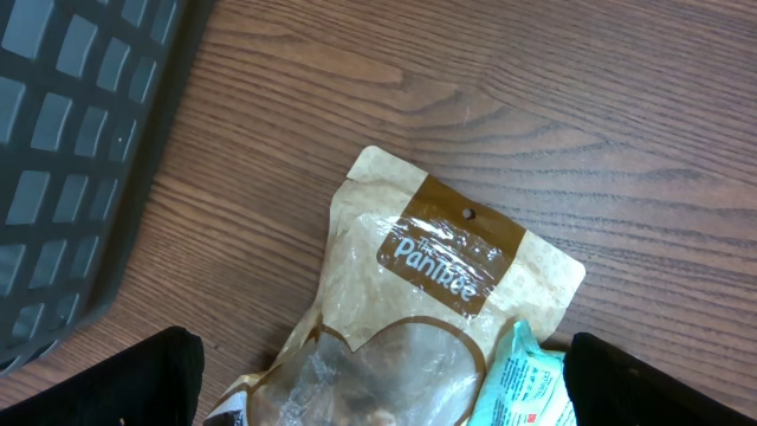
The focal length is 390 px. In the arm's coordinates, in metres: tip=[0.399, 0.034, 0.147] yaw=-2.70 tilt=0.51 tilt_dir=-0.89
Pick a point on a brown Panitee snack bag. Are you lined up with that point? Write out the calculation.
Brown Panitee snack bag: pixel (440, 272)
Where the gripper would land: (406, 281)
Offset right in the image ≈ 0.020 m
Offset up in the image ≈ 0.005 m
Image right, in the arm's axes = (cos(yaw), sin(yaw)) = (cos(-2.70), sin(-2.70)) = (-0.904, -0.427)
Image up, in the arm's axes = (-sin(yaw), cos(yaw)) = (0.427, -0.904)
Move = offset right × image right + offset up × image up = 0.020 × (-0.904, -0.427) + 0.005 × (0.427, -0.904) = (-0.016, -0.013) m
Target = tip + move = (0.399, 0.034) + (-0.016, -0.013) = (0.383, 0.021) m
Distance to move = √((-0.016)² + (-0.013)²) = 0.021 m
Lined up (within 0.02 m)? 0.021 ≥ 0.02, so no
